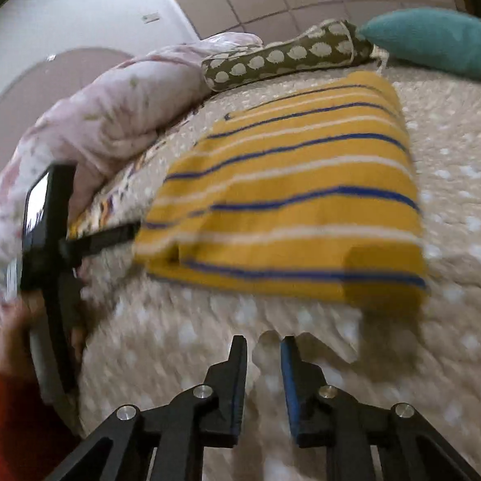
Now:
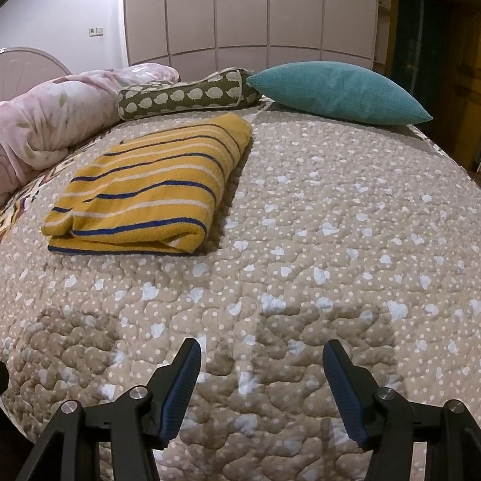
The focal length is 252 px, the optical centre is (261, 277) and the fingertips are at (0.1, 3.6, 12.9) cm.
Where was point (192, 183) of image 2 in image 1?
[389, 194]
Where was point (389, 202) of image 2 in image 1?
out of view
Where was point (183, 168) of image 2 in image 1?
[363, 163]
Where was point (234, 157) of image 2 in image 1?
[407, 135]
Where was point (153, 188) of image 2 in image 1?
[316, 199]
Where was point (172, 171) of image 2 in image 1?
[343, 167]
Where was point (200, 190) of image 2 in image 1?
[404, 208]
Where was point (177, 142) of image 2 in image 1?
[323, 112]
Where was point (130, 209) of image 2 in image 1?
[279, 236]
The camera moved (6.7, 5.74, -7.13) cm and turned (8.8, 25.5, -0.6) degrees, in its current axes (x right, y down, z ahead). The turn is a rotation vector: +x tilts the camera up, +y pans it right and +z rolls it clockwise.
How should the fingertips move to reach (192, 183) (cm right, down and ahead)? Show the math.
Same point in image 1: (389, 194)
Lens distortion: too large to triangulate
Depth by eye ≈ 19.9 cm
Right of the camera ≈ -5.8 cm
Down from the camera ≈ -8.0 cm
Offset = (right, down, depth) − fingertips = (-5.8, -8.0, 19.9) − (0.1, 3.6, 12.9) = (-5.9, -11.6, 7.0) cm
Would closing now pinch that exact spot? no
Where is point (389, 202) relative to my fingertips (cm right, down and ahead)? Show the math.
Same point in image 1: out of view, so can't triangulate
Depth by eye ≈ 26.0 cm
Right of the camera ≈ 15.1 cm
Down from the camera ≈ -8.8 cm
Offset = (right, down, depth) − fingertips = (15.1, -8.8, 26.0) − (0.1, 3.6, 12.9) = (15.0, -12.4, 13.1) cm
Would closing now pinch that exact spot? no
